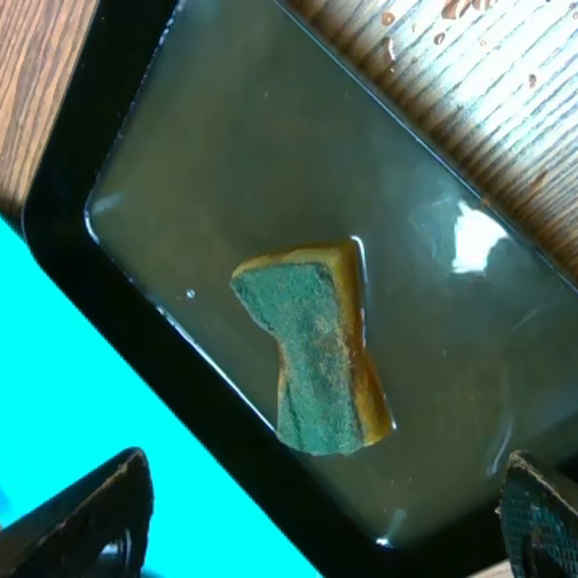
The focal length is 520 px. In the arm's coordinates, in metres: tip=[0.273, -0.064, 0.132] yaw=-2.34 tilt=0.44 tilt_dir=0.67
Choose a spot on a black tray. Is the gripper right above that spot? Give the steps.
Black tray: pixel (522, 337)
Spot straight below the gripper: (468, 262)
Error right in the image ≈ 0.024 m
Error up in the image ≈ -0.028 m
Image right, in the arm's axes = (cos(yaw), sin(yaw)) = (cos(-2.34), sin(-2.34)) = (-0.696, -0.718)
Image up, in the arm's axes = (-sin(yaw), cos(yaw)) = (0.718, -0.696)
Move = error right × image right + error up × image up = 0.024 × (-0.696, -0.718) + (-0.028) × (0.718, -0.696) = (-0.037, 0.002) m
Goal = tip + move = (0.273, -0.064) + (-0.037, 0.002) = (0.236, -0.062) m
Distance to move = √((-0.037)² + 0.002²) = 0.037 m
Lined up (within 0.02 m)? 0.037 ≥ 0.02, so no
